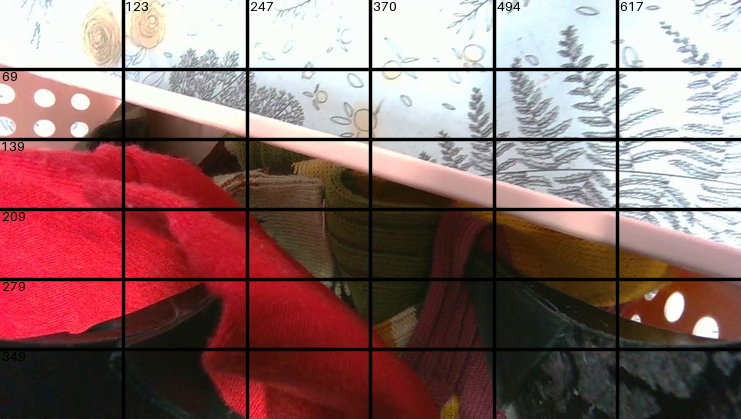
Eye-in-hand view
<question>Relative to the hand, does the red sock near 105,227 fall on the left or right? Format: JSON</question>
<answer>{"result": "left"}</answer>
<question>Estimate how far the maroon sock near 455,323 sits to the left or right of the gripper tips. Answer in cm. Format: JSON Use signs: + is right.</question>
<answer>{"right_cm": 3}</answer>
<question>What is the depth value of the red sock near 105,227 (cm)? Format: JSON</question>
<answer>{"result_cm": 12}</answer>
